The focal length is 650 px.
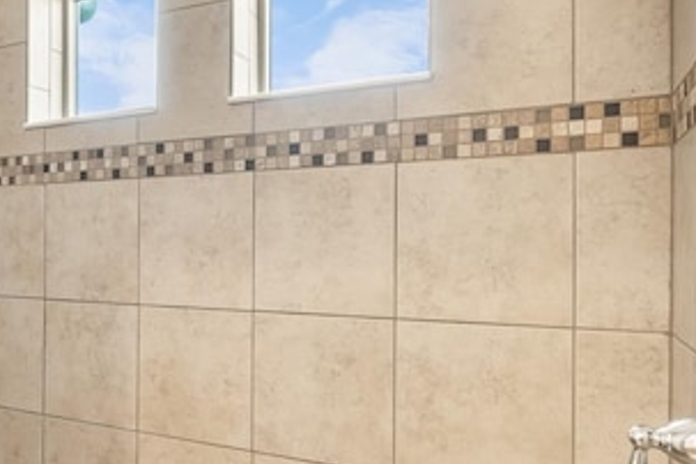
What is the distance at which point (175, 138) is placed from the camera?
165 centimetres

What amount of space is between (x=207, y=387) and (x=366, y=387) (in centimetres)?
41

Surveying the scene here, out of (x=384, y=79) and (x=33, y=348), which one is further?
(x=33, y=348)

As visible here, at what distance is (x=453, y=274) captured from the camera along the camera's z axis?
1435mm

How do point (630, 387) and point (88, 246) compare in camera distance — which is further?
point (88, 246)

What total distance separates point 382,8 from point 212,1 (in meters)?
0.42

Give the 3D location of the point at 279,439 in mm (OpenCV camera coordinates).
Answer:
(-172, 494, 1540)

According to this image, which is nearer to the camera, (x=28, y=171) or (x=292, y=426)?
(x=292, y=426)

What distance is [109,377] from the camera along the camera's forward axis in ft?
5.56

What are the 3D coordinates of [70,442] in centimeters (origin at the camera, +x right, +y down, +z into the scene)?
(-79, 60, 173)

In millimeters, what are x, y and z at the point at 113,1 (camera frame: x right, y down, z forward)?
(-735, -719, 1950)

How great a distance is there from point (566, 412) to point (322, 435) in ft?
1.67

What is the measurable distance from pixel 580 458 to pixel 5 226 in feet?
5.27

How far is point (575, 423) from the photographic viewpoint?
1.36 m

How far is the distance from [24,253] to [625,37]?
5.23 ft

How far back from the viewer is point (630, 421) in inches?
52.8

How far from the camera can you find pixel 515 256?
4.61 ft

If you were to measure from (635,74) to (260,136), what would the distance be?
0.77 m

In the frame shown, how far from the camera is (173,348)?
1632 millimetres

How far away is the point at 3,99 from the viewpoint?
6.09ft

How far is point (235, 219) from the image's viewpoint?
62.6 inches
